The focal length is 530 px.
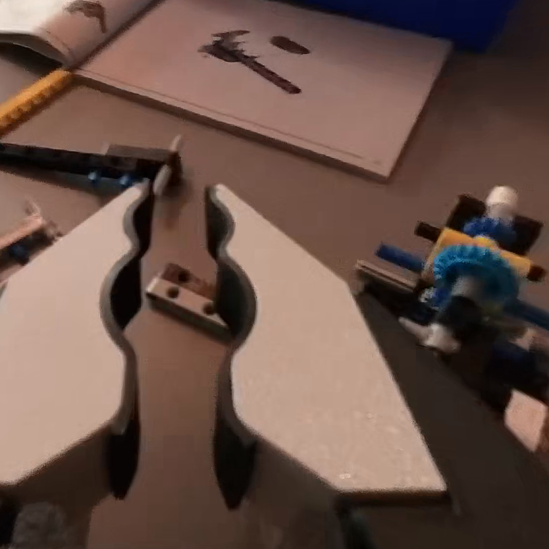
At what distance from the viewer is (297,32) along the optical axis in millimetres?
323

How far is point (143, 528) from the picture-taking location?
0.16 metres

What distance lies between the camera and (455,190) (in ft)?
0.85

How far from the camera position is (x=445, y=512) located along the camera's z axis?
0.07 meters

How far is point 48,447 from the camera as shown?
0.07m

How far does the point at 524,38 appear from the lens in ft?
1.10

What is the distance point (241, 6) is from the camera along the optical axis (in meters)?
0.34
